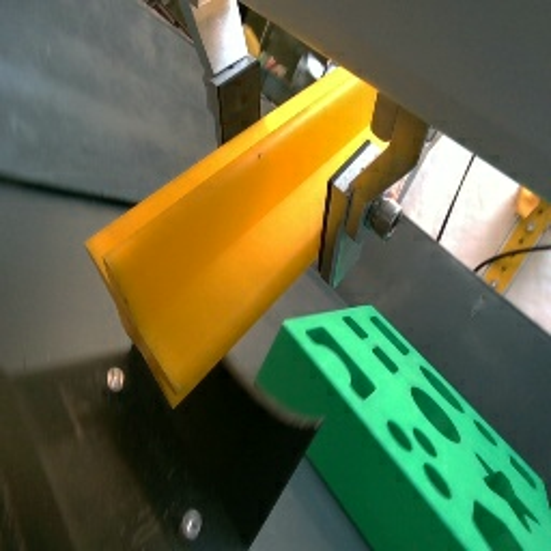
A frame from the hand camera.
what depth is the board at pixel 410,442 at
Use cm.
25 cm
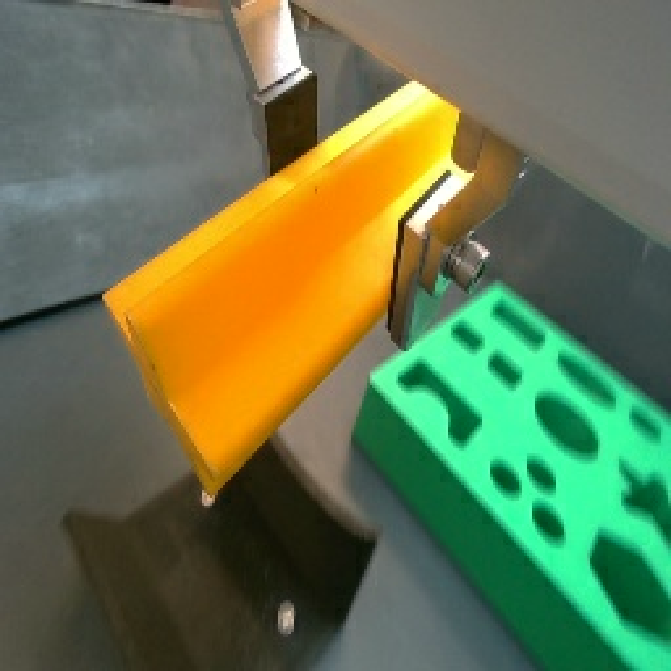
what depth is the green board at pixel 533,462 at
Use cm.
30 cm
